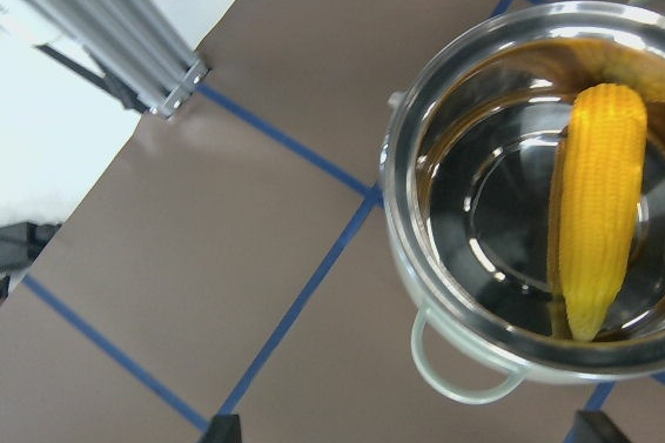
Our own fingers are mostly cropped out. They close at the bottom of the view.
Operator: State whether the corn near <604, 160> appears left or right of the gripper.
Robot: Right!
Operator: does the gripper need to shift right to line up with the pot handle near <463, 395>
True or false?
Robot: True
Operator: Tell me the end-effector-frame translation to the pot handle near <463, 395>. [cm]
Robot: Right by 4.7 cm, then down by 5.5 cm, then forward by 15.0 cm.
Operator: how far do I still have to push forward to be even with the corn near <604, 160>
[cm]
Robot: 21.5 cm.
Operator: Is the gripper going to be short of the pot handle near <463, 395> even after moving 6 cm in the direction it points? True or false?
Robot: True
